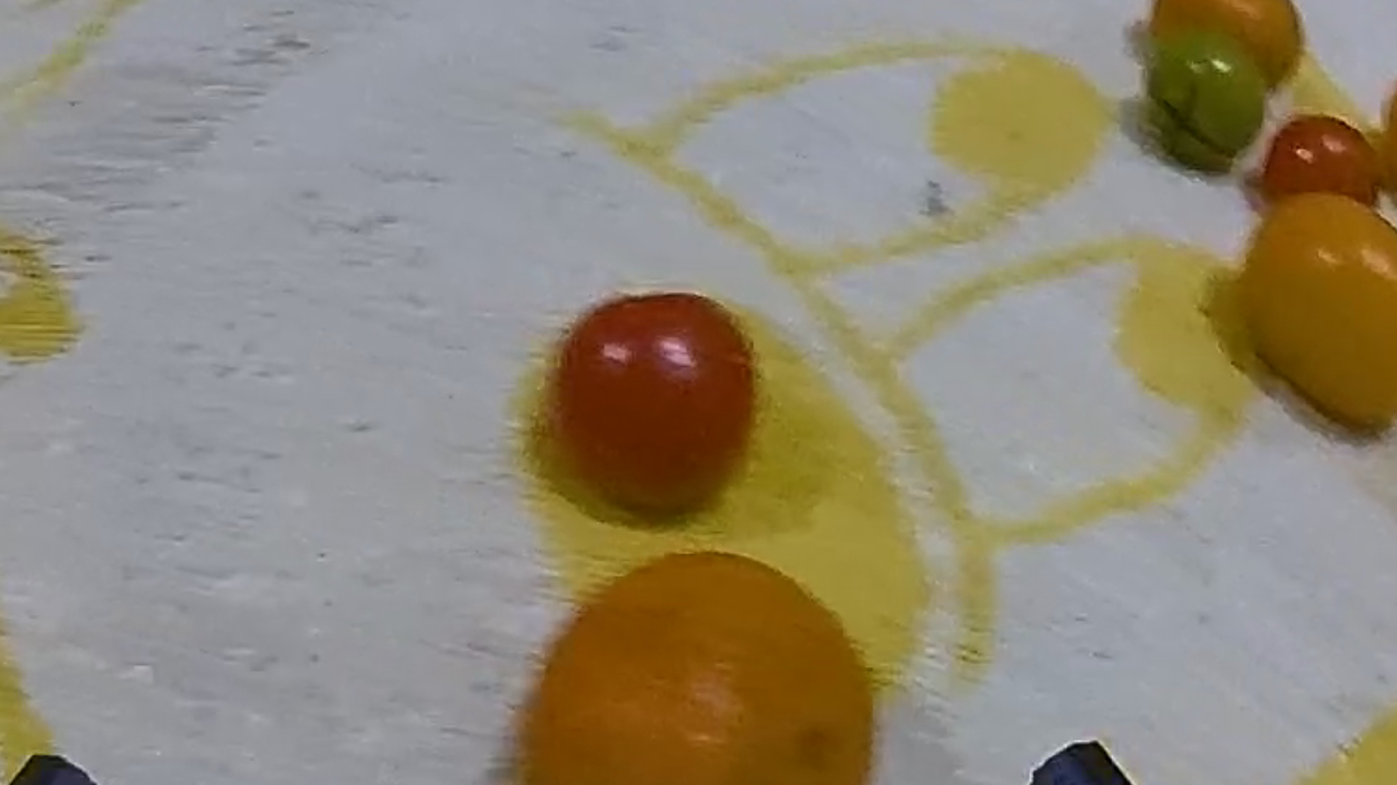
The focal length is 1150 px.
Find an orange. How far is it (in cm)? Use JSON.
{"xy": [704, 705], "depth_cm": 10.5}
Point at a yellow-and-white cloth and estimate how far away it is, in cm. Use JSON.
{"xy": [40, 319], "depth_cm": 17.1}
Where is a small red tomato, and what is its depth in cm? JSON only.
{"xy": [651, 377], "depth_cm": 14.3}
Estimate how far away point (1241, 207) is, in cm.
21.1
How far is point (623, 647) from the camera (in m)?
0.110
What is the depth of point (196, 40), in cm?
21.8
